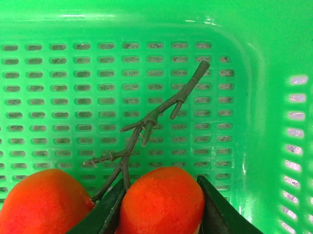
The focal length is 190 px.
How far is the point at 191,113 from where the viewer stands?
95 mm

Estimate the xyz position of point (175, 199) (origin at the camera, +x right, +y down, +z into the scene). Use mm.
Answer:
(6, 29, 68)

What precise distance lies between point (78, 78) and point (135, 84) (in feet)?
0.092

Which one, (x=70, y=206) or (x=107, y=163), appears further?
(x=107, y=163)

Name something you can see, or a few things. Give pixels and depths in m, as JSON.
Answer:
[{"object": "green vine", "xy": [147, 121], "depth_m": 0.094}, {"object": "red tomato", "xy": [161, 207], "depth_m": 0.066}]

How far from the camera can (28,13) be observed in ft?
0.284

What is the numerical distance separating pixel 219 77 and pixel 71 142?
8.1cm

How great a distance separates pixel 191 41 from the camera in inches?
3.57

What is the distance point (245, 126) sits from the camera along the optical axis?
0.314 ft

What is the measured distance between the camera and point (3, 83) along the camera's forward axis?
0.094 m

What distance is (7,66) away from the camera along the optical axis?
9.3 centimetres

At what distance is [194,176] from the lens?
0.099m

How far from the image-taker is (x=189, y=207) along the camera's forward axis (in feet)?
0.222

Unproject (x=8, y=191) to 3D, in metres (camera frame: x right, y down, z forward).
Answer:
(-0.080, 0.039, 0.100)

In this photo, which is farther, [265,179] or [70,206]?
[265,179]

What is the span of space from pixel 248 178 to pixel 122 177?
0.211ft

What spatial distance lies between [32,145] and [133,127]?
0.174 feet

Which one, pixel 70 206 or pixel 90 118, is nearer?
pixel 70 206
